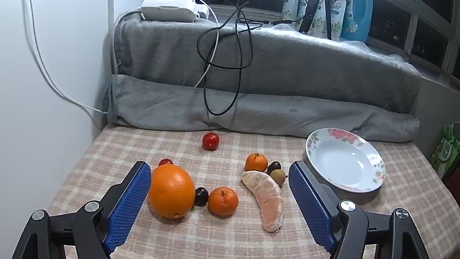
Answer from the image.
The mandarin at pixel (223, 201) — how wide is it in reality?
4.0 cm
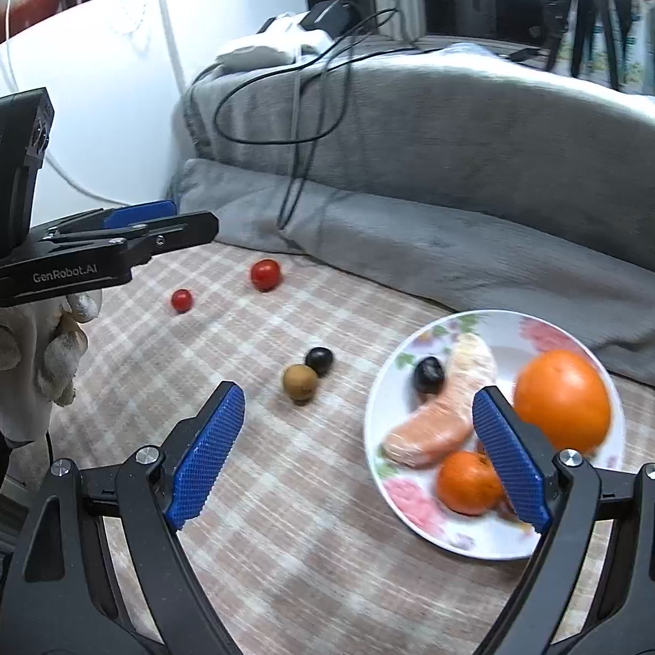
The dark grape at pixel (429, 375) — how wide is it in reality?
2.2 cm
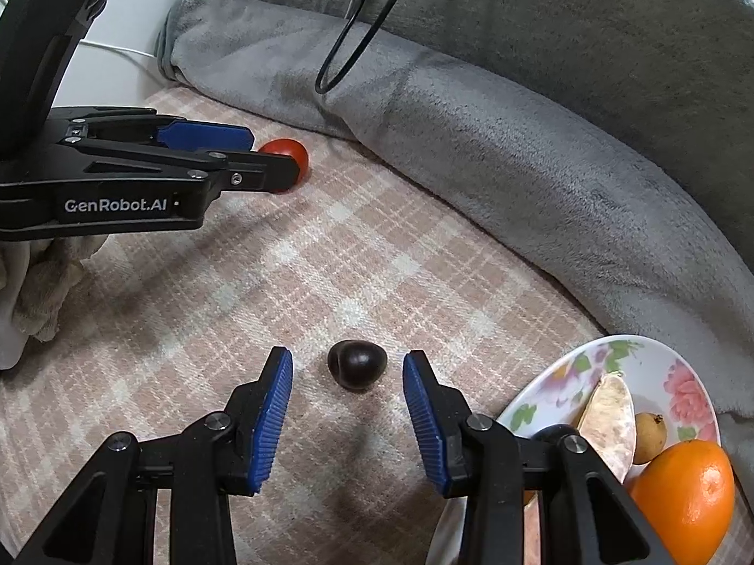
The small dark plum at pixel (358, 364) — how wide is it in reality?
2.3 cm
